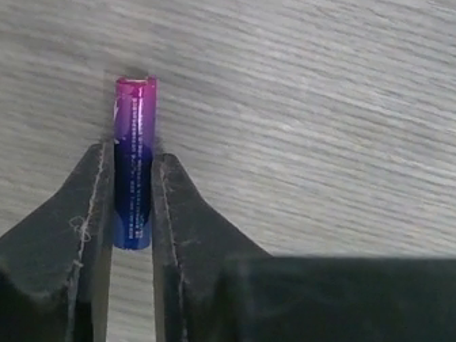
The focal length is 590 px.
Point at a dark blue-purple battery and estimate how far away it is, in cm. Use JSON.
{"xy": [135, 109], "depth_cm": 14.3}
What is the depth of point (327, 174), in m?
0.16
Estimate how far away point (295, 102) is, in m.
0.15
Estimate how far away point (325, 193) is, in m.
0.16
